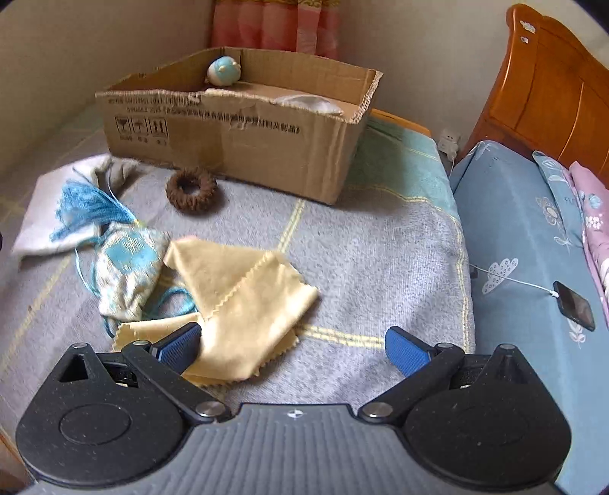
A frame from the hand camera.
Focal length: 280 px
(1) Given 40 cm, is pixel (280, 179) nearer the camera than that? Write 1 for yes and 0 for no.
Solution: 1
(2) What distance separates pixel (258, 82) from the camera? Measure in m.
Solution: I'd say 0.380 m.
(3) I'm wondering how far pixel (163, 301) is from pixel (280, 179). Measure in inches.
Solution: Close to 5.0 in.
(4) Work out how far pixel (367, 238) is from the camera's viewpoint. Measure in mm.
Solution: Estimated at 213 mm.
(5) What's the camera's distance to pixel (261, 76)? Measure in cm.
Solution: About 37.2 cm.
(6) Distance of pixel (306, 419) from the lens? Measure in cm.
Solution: About 5.3 cm.
